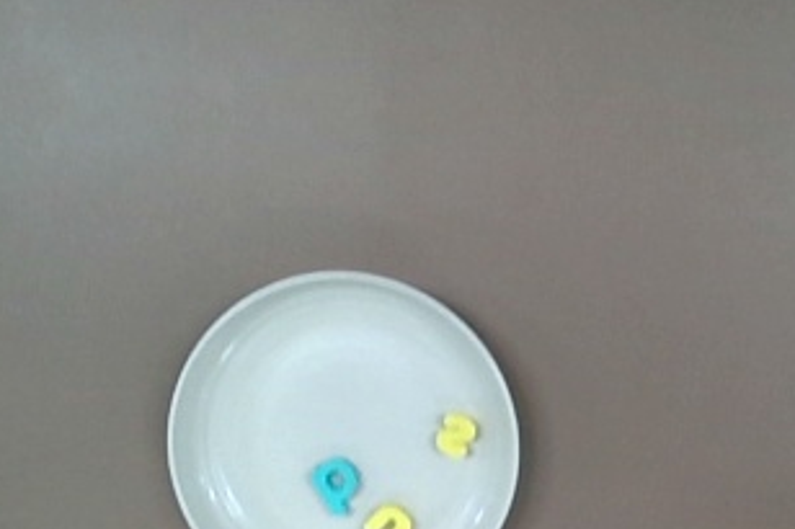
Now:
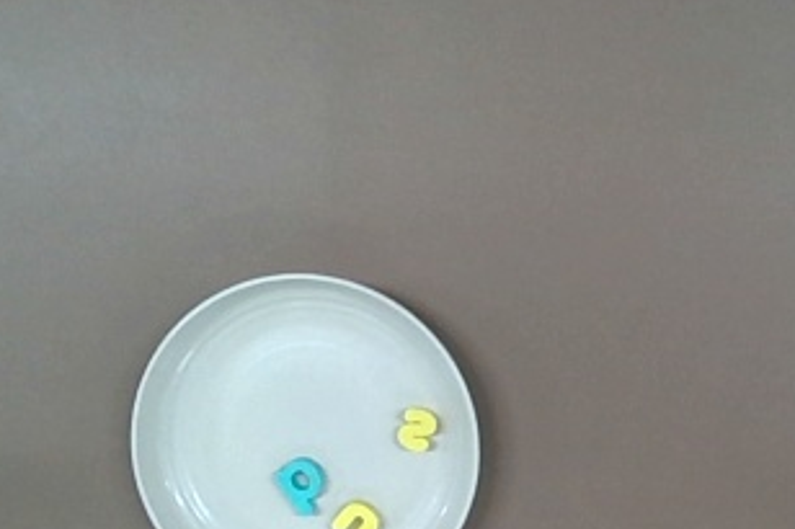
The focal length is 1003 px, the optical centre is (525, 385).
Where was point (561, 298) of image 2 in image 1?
[608, 311]
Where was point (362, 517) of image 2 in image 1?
[395, 520]
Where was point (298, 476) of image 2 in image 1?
[332, 476]
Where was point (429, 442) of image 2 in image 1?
[468, 448]
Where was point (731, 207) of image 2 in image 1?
[783, 230]
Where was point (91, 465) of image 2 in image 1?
[124, 454]
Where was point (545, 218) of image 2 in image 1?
[597, 230]
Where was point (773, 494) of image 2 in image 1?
out of view
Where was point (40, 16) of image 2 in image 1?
[99, 0]
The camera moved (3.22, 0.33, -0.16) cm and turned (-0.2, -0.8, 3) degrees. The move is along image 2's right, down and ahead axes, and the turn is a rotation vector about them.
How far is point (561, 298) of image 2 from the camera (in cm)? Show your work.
In image 1: (608, 311)
Lens distortion: small
Without the rotation = (608, 311) rotated by (0.2, 0.8, -3) degrees = (618, 303)
Disparity in x = 618 - 561 = 57 px
Pixels from centre = 618 - 525 = 93 px
Depth = (focal length · move right - pixels from centre · move ahead) / disparity = (1003 · 3.22 - 93 · (-0.16)) / 57 = (3229.66 - (-14.88)) / 57 = 3244.54 / 57 = 56.9 cm
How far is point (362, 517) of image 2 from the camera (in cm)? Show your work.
In image 1: (395, 520)
Lens distortion: small
Without the rotation = (395, 520) rotated by (0.2, 0.8, -3) degrees = (416, 522)
Disparity in x = 416 - 362 = 54 px
Pixels from centre = 416 - 525 = -109 px
Depth = (focal length · move right - pixels from centre · move ahead) / disparity = (1003 · 3.22 - (-109) · (-0.16)) / 54 = (3229.66 - 17.44) / 54 = 3212.22 / 54 = 59.5 cm
